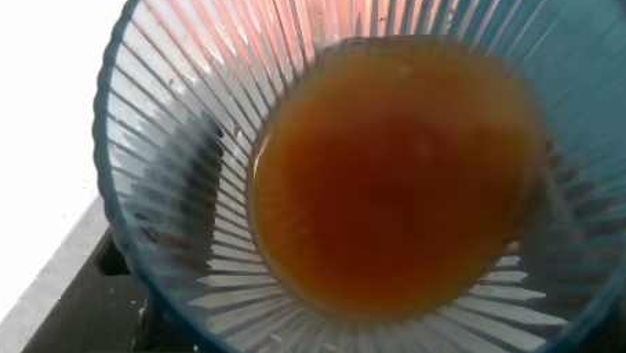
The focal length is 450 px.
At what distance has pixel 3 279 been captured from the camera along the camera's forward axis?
487mm

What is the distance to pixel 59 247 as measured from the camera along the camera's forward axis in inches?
19.34

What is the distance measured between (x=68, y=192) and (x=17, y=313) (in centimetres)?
18.2

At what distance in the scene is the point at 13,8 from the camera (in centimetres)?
29.5

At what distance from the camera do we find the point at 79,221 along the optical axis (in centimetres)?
48.1

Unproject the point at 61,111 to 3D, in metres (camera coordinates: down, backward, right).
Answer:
(-0.056, -0.374, -0.213)

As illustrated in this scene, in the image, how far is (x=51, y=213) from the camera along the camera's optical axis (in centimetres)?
45.6

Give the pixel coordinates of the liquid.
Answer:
[395,178]

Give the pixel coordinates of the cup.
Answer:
(182, 66)

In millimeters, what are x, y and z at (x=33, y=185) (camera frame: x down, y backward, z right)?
(8, -416, -260)

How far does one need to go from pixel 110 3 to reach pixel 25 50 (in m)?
0.070

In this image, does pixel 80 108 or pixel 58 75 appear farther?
pixel 80 108

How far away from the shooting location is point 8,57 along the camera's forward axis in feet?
1.040

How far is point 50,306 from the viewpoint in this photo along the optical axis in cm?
48.4

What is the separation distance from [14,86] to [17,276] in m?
0.258

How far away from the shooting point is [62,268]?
1.585 ft

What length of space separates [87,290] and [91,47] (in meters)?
0.327
